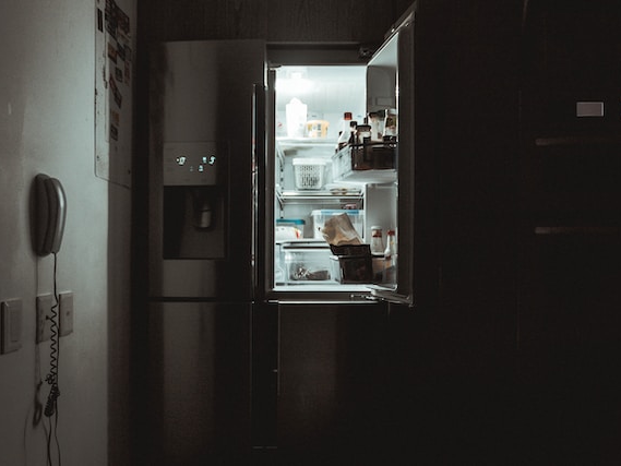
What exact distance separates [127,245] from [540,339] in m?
1.61

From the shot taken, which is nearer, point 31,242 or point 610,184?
point 31,242

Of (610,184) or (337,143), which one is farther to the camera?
(337,143)

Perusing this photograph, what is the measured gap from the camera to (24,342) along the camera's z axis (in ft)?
4.39

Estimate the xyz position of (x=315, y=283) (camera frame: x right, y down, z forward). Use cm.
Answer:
(2, 23, 257)

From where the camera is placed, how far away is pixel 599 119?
208cm

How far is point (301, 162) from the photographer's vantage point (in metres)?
2.65

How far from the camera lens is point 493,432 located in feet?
7.07

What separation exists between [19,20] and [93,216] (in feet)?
2.16

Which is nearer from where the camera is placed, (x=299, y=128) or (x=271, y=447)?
(x=271, y=447)

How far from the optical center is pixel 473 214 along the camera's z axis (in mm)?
2209

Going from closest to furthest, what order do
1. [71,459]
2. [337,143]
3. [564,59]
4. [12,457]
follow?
[12,457] → [71,459] → [564,59] → [337,143]

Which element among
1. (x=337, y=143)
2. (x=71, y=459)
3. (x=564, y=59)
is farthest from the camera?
(x=337, y=143)

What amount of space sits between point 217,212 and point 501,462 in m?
1.44

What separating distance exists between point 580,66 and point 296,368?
1556mm

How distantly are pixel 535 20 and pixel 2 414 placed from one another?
6.95 ft

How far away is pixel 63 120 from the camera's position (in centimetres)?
156

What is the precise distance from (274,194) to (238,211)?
16 cm

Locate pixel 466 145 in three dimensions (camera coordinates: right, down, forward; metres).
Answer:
(0.61, -0.34, 2.22)

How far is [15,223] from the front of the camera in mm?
1299

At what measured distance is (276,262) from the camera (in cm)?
260

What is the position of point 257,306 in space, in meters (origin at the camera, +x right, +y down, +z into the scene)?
(-0.21, 0.28, 2.19)

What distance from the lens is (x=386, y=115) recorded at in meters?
2.19
